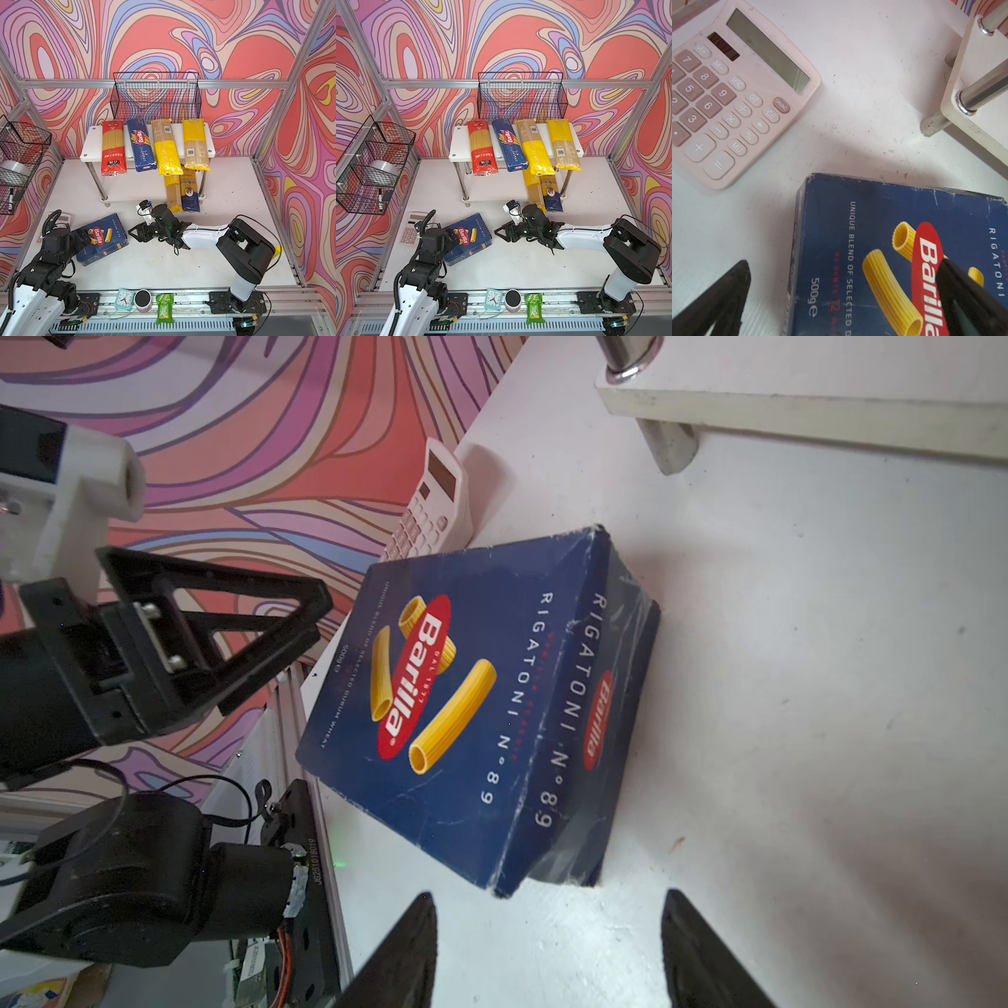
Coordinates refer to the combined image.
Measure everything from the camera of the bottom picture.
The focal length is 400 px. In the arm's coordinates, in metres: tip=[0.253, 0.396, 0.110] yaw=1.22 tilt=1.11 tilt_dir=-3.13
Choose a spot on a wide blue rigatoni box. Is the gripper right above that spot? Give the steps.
Wide blue rigatoni box: at (488, 702)
Spot straight below the gripper: (673, 917)
Gap right in the picture ~ -0.045 m
Gap up in the picture ~ 0.078 m
Picture right, in the arm's axes = (cos(yaw), sin(yaw)) = (cos(1.22), sin(1.22)) = (0.344, 0.939)
Picture up, in the arm's axes = (-sin(yaw), cos(yaw)) = (-0.939, 0.344)
Move = gap right * picture right + gap up * picture up = -0.045 * (0.344, 0.939) + 0.078 * (-0.939, 0.344) = (-0.089, -0.015) m
Target = tip + move = (0.253, 0.396) + (-0.089, -0.015) = (0.164, 0.381) m
Length of the move = sqrt((-0.089)**2 + (-0.015)**2) = 0.090 m
Lined up (within 0.02 m)? 0.090 >= 0.02, so no
